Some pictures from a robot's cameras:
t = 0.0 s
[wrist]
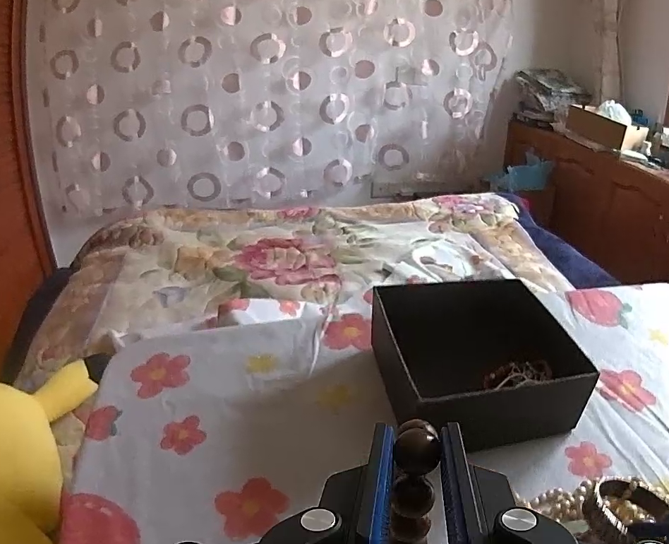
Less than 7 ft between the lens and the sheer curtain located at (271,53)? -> Yes
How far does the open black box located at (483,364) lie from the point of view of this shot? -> Approximately 1.1 ft
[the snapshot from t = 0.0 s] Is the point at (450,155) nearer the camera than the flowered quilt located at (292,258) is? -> No
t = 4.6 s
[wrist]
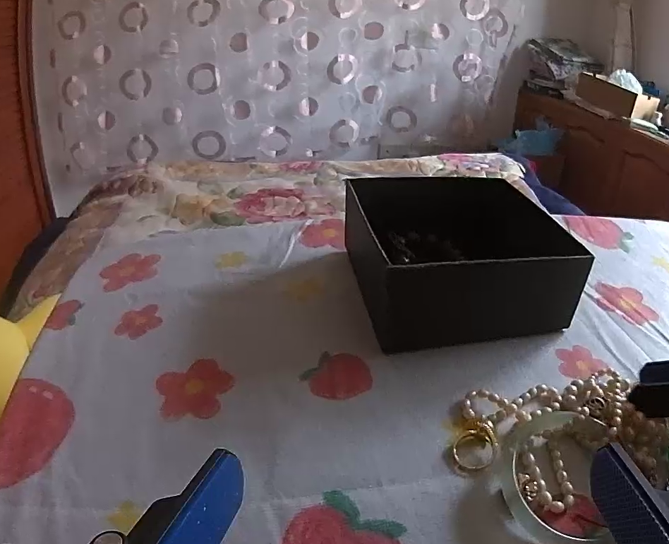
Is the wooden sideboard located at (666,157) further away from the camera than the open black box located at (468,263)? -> Yes
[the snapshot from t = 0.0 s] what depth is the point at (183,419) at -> Approximately 1.0 ft
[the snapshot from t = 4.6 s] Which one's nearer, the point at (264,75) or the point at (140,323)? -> The point at (140,323)
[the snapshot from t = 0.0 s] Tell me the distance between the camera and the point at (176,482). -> Approximately 0.8 ft
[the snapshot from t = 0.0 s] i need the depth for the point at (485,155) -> Approximately 7.2 ft
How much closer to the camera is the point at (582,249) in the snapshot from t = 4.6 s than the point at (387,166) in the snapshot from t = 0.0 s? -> 6.3 ft
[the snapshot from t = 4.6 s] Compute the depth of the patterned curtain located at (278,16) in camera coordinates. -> Approximately 5.6 ft
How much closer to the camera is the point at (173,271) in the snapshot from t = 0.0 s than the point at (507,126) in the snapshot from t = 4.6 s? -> 3.6 ft
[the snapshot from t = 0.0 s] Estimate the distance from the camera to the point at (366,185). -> Approximately 7.1 ft
